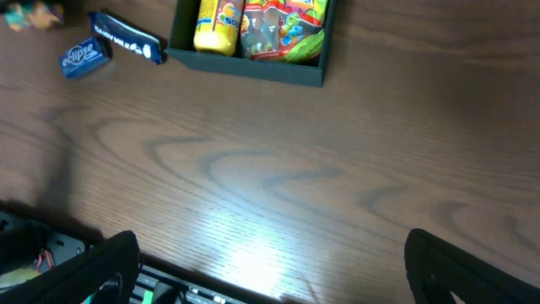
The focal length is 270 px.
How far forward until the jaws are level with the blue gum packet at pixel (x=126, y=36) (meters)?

0.374 m.

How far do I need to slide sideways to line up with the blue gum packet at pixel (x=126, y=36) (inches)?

Left 8.5 in.

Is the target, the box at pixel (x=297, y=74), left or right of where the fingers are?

Right.

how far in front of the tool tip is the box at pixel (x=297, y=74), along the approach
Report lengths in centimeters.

28.7 cm.

